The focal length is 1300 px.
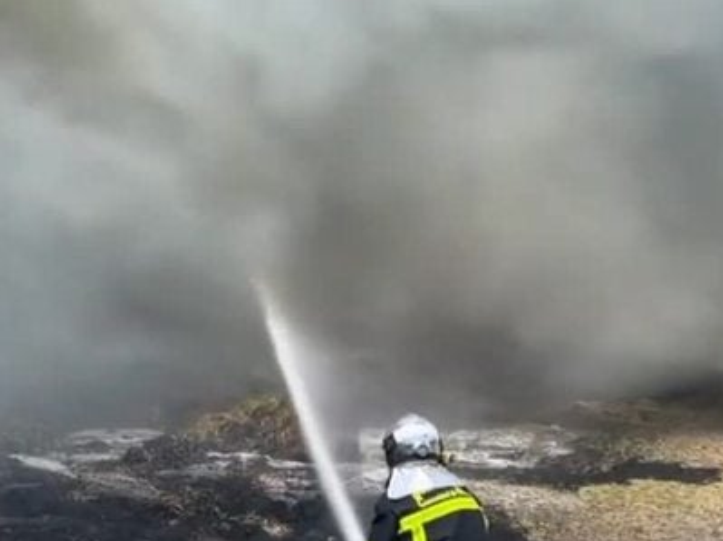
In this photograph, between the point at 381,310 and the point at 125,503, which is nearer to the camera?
the point at 125,503

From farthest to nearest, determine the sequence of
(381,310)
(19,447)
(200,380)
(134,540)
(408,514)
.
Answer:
(381,310)
(200,380)
(19,447)
(134,540)
(408,514)

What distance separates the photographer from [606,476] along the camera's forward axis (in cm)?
736

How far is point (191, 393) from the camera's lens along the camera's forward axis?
8.60 meters

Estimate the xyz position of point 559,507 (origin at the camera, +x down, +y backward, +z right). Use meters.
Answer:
(1.22, -6.70, 1.02)

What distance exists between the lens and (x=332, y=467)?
719 centimetres

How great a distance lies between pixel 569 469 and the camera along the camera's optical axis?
749cm

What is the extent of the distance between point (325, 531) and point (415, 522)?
5.73 ft

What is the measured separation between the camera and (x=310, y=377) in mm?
9382

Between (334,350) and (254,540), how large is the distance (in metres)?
4.53

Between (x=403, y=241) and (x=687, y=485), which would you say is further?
(x=403, y=241)

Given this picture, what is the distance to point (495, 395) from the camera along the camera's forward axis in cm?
947

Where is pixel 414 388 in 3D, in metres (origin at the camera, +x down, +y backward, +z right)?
(0.85, -9.40, 0.38)

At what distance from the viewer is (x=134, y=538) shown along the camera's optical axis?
575cm

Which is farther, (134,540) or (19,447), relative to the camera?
(19,447)

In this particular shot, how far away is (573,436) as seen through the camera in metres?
8.33

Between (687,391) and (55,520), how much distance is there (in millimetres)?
5652

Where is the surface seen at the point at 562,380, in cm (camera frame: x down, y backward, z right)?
(86, -1011, 157)

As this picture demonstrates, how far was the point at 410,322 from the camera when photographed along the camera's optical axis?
11.2m

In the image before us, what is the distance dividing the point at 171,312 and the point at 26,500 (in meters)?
4.19

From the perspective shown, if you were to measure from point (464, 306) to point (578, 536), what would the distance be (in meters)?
5.28

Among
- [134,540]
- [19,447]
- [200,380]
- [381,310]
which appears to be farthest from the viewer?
[381,310]

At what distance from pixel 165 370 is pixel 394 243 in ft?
9.64
